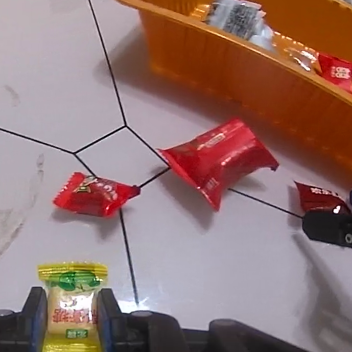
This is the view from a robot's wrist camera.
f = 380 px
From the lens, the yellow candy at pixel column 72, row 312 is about 14 cm away.
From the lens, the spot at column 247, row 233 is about 23 cm away.
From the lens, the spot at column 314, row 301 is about 22 cm away.
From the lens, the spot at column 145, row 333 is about 10 cm away.
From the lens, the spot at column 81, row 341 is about 13 cm away.
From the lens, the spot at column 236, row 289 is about 21 cm away.
